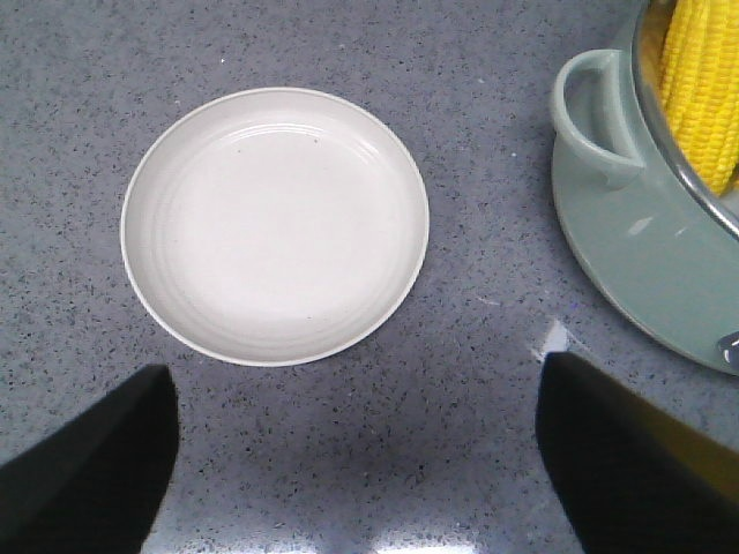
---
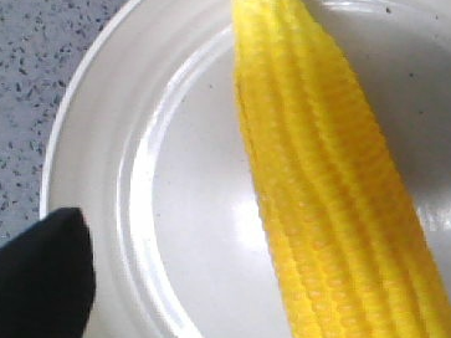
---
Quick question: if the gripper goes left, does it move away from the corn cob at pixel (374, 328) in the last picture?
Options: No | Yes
Yes
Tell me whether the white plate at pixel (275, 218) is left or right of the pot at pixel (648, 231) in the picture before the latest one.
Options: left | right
left
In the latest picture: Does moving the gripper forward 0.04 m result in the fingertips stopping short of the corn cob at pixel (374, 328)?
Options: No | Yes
No
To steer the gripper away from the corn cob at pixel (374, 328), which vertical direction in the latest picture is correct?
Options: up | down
up
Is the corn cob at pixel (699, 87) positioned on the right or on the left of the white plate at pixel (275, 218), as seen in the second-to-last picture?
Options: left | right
right
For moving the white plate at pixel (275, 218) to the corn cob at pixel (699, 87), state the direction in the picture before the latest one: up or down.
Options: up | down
up
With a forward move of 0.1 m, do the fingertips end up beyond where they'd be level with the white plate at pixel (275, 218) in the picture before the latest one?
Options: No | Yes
No
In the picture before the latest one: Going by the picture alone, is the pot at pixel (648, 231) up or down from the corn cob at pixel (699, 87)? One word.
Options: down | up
down
